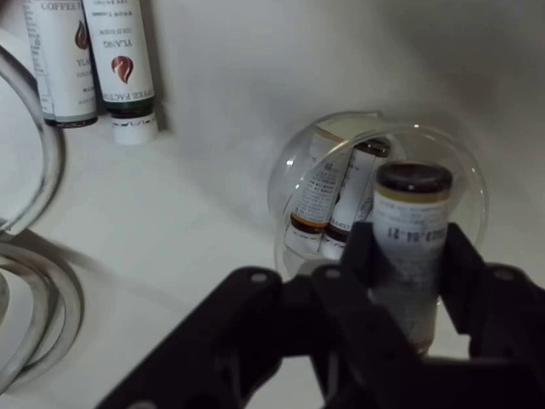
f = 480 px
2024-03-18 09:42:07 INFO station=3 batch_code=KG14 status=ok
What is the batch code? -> KG14
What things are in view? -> small labelled bottles, a clear round container, metallic rings, a black gripper
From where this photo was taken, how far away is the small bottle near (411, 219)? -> Measured from the camera, the small bottle near (411, 219) is 148 mm away.
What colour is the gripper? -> black
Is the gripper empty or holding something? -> holding something
